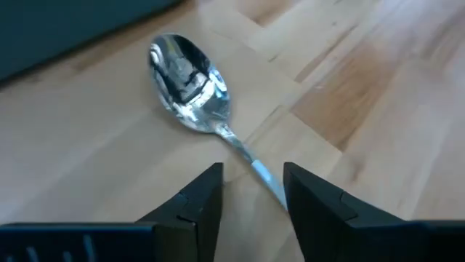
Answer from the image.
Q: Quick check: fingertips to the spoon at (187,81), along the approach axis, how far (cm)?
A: Measured along the approach axis, the fingertips are short of the spoon at (187,81) by 1.6cm.
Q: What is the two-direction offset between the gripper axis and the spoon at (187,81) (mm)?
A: Aligning the claw with the spoon at (187,81) in gripper coordinates takes 32mm left and 40mm up.
